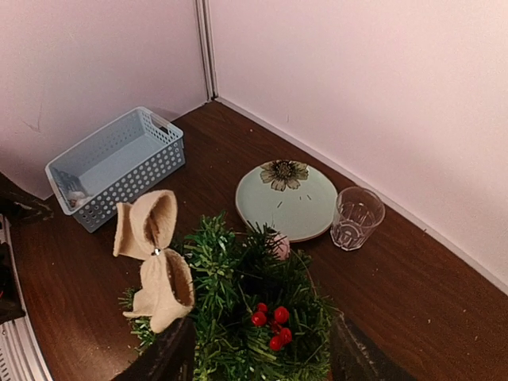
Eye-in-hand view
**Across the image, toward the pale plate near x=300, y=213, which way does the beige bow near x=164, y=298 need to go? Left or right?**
right

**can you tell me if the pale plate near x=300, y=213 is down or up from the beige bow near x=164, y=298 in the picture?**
up

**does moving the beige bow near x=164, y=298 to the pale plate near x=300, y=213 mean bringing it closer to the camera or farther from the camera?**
farther

